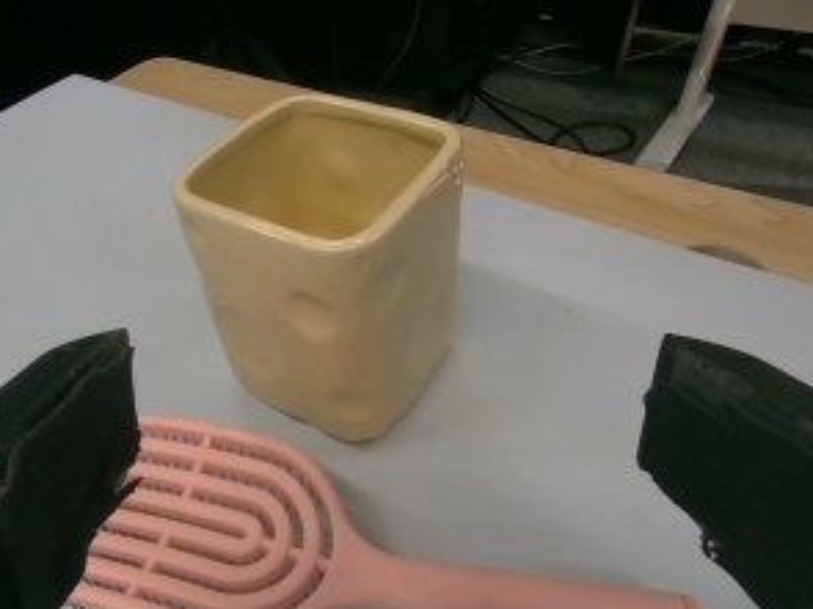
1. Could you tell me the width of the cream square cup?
Best guess: 0.101 meters.
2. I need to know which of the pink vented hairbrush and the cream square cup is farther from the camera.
The cream square cup, I'd say.
